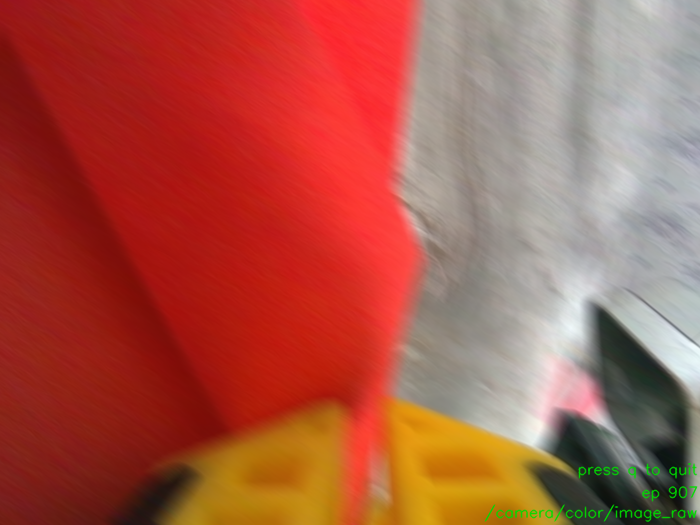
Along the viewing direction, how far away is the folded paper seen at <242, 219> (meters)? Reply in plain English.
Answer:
Relative to the camera, the folded paper seen at <242, 219> sits at a depth of 0.073 m.
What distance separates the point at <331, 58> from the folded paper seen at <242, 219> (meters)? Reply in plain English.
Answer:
Taking depth into account, the point at <331, 58> and the folded paper seen at <242, 219> are 0.035 m apart.
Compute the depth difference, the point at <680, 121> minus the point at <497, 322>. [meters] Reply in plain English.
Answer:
Depth-wise, the point at <680, 121> exceeds the point at <497, 322> by 0.395 m.
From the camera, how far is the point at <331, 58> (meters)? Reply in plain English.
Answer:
The distance from the camera to the point at <331, 58> is 0.080 m.
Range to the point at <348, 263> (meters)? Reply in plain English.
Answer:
The point at <348, 263> lies at roughly 0.089 m from the camera.
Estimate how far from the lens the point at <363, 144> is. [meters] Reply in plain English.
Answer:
The point at <363, 144> sits 0.086 m from the camera.
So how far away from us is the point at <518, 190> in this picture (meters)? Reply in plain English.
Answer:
The distance from the camera to the point at <518, 190> is 0.177 m.
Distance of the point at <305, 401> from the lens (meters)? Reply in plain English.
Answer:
Measured from the camera, the point at <305, 401> is 0.088 m away.
